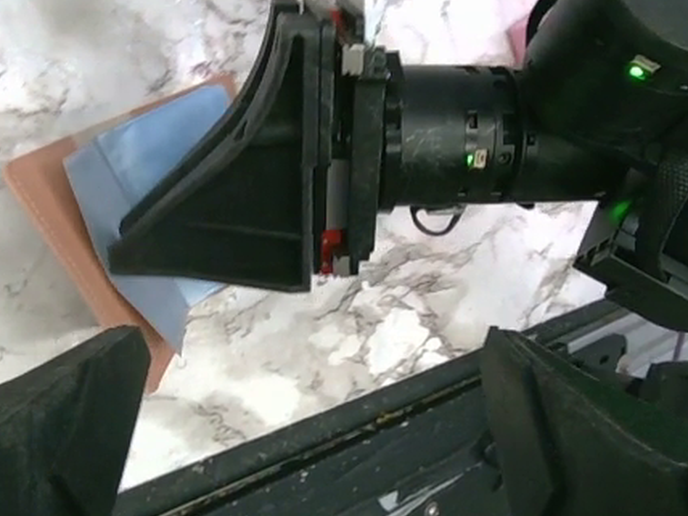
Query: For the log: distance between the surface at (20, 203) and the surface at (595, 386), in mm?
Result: 260 millimetres.
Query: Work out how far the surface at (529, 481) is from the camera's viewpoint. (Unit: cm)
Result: 11.5 centimetres.
